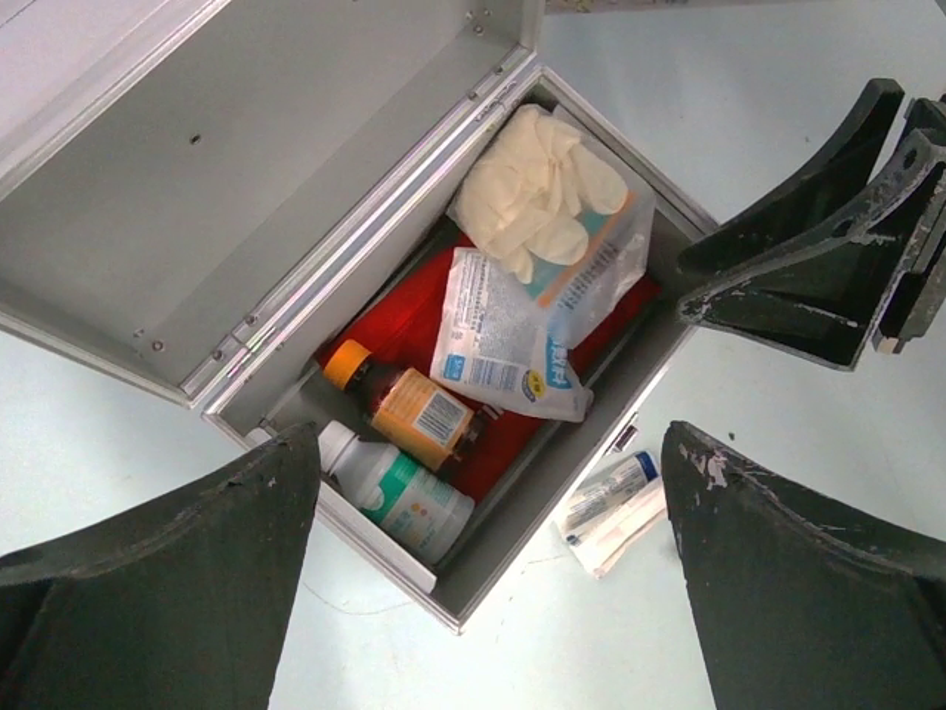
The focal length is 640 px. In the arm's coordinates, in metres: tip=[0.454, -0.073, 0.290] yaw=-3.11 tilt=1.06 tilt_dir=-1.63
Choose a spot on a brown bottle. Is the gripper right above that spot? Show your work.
Brown bottle: at (427, 422)
Spot straight below the gripper: (431, 460)
Offset right in the picture ≈ -0.002 m
Offset up in the picture ≈ 0.022 m
Picture right, in the arm's axes = (cos(yaw), sin(yaw)) = (cos(-3.11), sin(-3.11)) = (-1.000, -0.032)
Picture up, in the arm's axes = (-sin(yaw), cos(yaw)) = (0.032, -1.000)
Move = offset right × picture right + offset up × picture up = -0.002 × (-1.000, -0.032) + 0.022 × (0.032, -1.000) = (0.003, -0.022) m
Target = tip + move = (0.454, -0.073) + (0.003, -0.022) = (0.457, -0.095) m
Length of the move = √(0.003² + (-0.022)²) = 0.022 m
Lined up (within 0.02 m)? 0.022 ≥ 0.02, so no
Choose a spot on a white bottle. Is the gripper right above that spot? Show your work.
White bottle: at (414, 506)
Spot straight below the gripper: (431, 460)
Offset right in the picture ≈ -0.009 m
Offset up in the picture ≈ -0.026 m
Picture right, in the arm's axes = (cos(yaw), sin(yaw)) = (cos(-3.11), sin(-3.11)) = (-1.000, -0.032)
Picture up, in the arm's axes = (-sin(yaw), cos(yaw)) = (0.032, -1.000)
Move = offset right × picture right + offset up × picture up = -0.009 × (-1.000, -0.032) + (-0.026) × (0.032, -1.000) = (0.008, 0.026) m
Target = tip + move = (0.454, -0.073) + (0.008, 0.026) = (0.462, -0.047) m
Length of the move = √(0.008² + 0.026²) = 0.027 m
Lined up (within 0.02 m)? 0.027 ≥ 0.02, so no
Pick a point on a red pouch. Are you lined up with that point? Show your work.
Red pouch: at (396, 326)
Spot straight below the gripper: (431, 460)
Offset right in the picture ≈ -0.021 m
Offset up in the picture ≈ 0.083 m
Picture right, in the arm's axes = (cos(yaw), sin(yaw)) = (cos(-3.11), sin(-3.11)) = (-1.000, -0.032)
Picture up, in the arm's axes = (-sin(yaw), cos(yaw)) = (0.032, -1.000)
Move = offset right × picture right + offset up × picture up = -0.021 × (-1.000, -0.032) + 0.083 × (0.032, -1.000) = (0.024, -0.082) m
Target = tip + move = (0.454, -0.073) + (0.024, -0.082) = (0.478, -0.155) m
Length of the move = √(0.024² + (-0.082)²) = 0.085 m
Lined up (within 0.02 m)? 0.085 ≥ 0.02, so no
